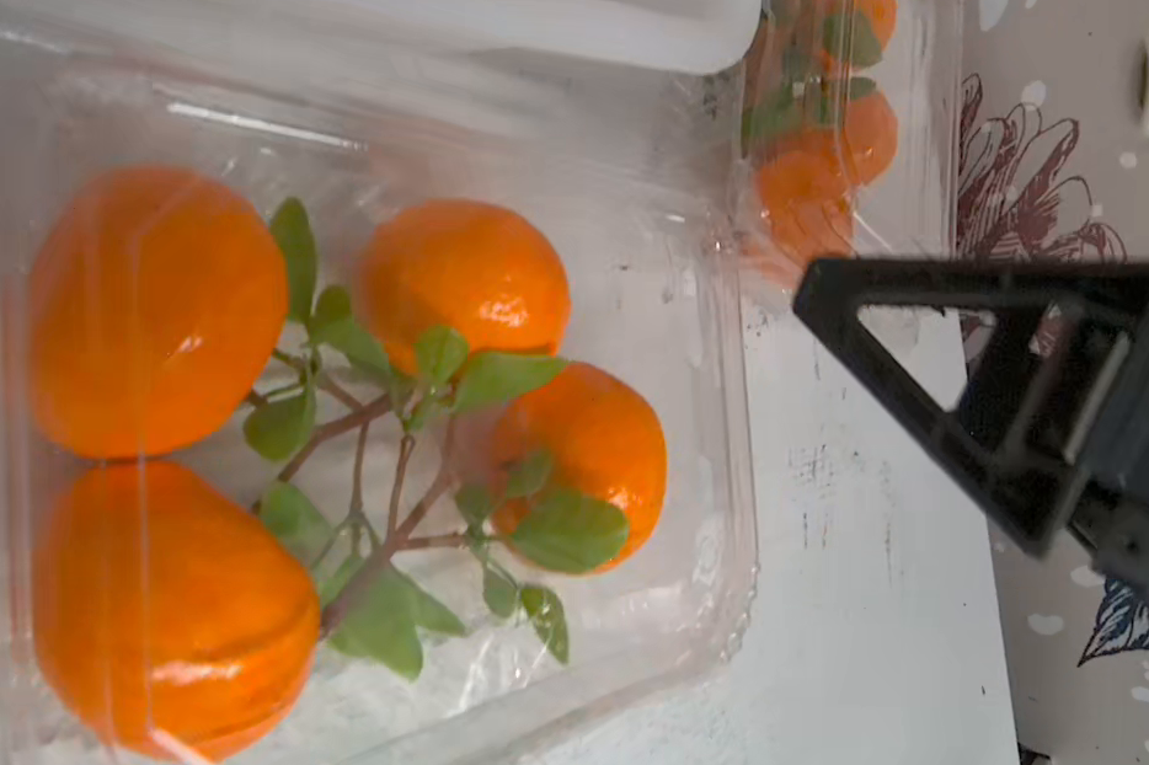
If this picture were projected onto a translucent screen, which side would the larger orange @ <177, 610> be on for someone watching from behind it: left or right?
=> Right.
Imagine arms parked at each side of the frame. Which arm, right or left, would need to stretch more to reach the larger orange @ <177, 610>?
=> Right.
